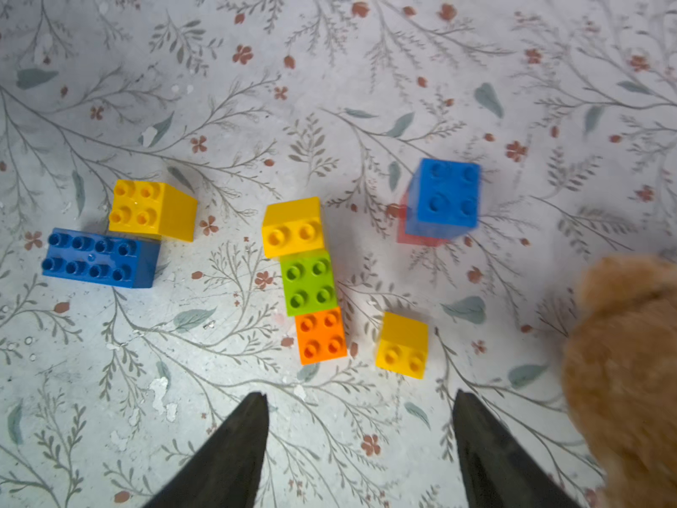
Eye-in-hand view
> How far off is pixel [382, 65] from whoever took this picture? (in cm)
23 cm
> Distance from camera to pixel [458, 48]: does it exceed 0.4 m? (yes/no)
no
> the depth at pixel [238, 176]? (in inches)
9 in
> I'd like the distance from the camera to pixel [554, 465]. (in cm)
19 cm
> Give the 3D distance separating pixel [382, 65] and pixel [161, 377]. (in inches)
11 in
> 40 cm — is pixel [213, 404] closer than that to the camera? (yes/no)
yes
